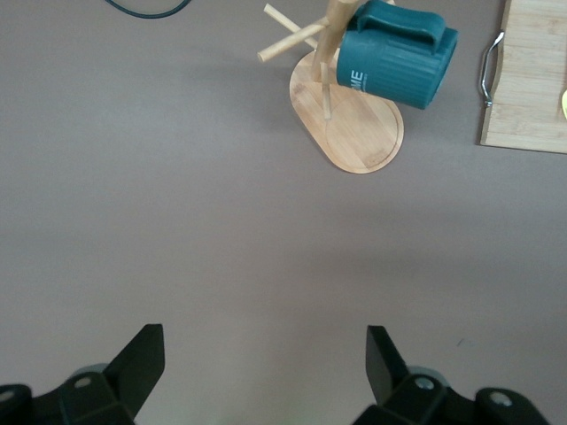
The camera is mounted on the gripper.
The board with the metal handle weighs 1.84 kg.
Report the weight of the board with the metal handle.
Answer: 1.84 kg
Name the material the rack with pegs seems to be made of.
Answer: Light-coloured wood
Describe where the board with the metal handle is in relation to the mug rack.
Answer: The board is to the right of the mug rack.
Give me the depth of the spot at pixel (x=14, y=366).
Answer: 64.1cm or so.
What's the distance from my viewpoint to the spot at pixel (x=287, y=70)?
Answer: 56.1cm.
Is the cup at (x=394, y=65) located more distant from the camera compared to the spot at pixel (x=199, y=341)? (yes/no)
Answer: no
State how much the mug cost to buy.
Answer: Can't tell from the photo
